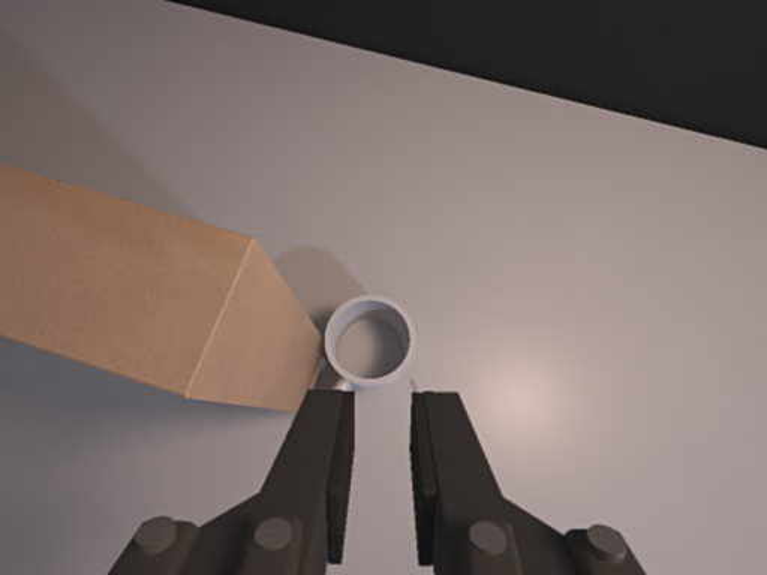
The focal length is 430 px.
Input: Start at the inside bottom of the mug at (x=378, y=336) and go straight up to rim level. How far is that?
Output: Approx. 6 cm
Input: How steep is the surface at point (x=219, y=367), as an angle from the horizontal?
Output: Approx. 90 degrees
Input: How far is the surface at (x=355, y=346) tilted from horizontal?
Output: Approx. 0 degrees
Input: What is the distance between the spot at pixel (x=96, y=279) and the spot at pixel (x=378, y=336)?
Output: Approx. 26 cm
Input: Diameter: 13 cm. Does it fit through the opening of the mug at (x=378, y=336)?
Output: Nope
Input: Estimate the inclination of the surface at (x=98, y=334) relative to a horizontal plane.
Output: Approx. 0 degrees
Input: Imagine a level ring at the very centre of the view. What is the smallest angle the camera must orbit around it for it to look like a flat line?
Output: Approx. 73 degrees
